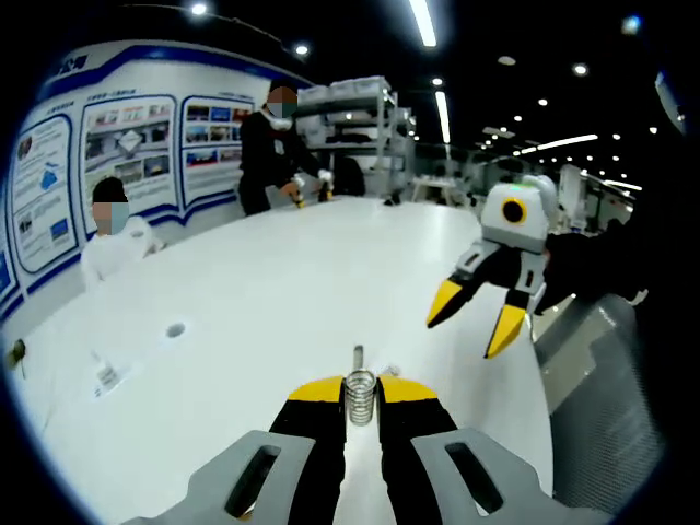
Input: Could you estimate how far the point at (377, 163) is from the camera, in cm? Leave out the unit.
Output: 215.1
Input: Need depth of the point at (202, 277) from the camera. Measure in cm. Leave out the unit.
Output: 50.6
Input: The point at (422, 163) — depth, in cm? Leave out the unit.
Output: 535.1
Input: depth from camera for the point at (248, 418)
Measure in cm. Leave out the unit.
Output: 20.3
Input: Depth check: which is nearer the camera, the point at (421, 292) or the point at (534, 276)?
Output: point at (534, 276)
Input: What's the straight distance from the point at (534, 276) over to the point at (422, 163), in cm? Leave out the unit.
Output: 604.2
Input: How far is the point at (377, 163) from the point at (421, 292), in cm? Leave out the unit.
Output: 201.0
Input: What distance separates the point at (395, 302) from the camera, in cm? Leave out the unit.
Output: 43.6
